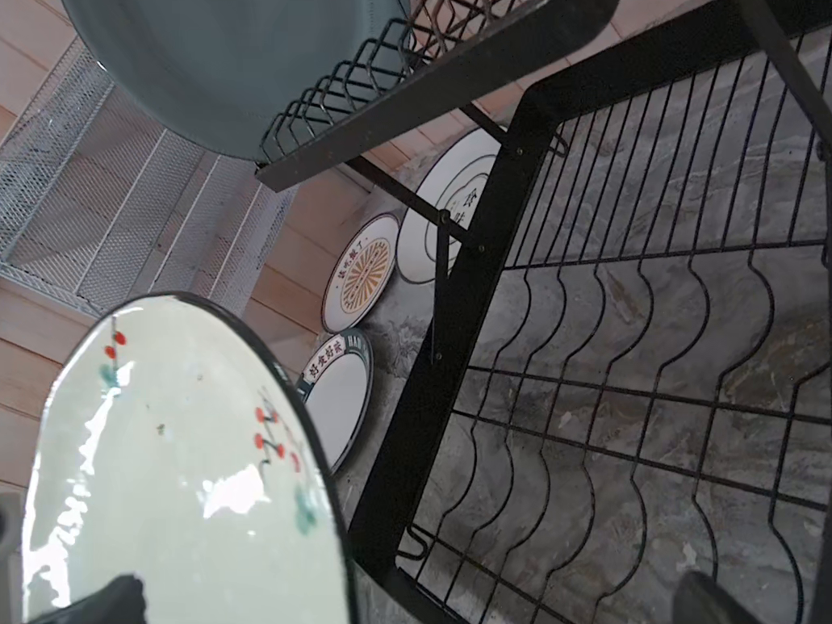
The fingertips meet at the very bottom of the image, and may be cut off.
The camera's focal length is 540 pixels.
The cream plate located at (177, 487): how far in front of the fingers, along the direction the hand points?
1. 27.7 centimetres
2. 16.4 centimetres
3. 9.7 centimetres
3.
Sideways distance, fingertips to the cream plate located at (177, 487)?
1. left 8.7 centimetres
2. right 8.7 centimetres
1.
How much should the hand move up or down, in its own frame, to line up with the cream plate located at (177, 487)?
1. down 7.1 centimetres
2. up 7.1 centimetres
1.
